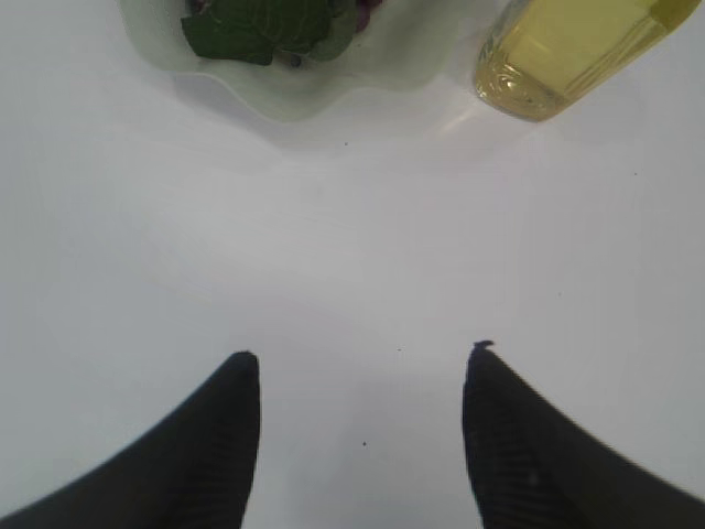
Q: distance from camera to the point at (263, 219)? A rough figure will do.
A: 0.32m
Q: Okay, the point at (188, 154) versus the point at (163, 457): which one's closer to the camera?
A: the point at (163, 457)
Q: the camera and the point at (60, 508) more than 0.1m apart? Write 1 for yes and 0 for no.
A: 0
